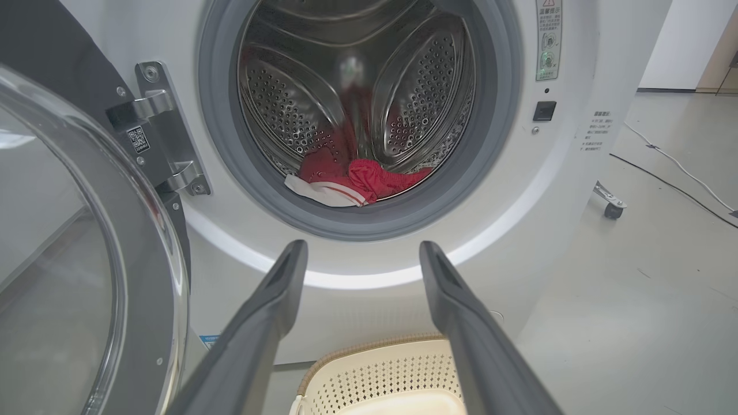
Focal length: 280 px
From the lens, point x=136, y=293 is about 20.5cm away.
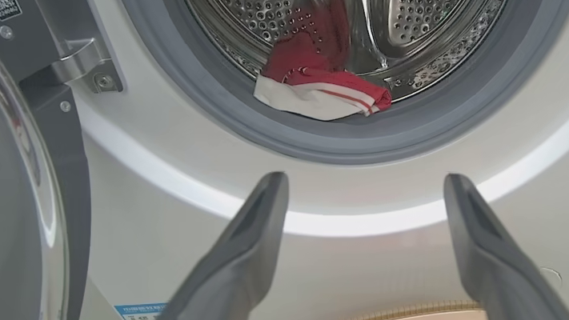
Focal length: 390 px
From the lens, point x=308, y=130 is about 33.3cm away.
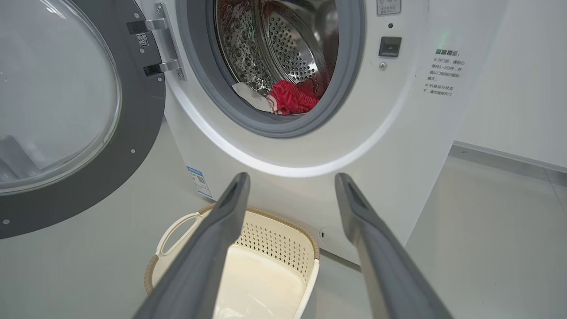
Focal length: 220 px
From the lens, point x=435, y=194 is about 66.8cm away.
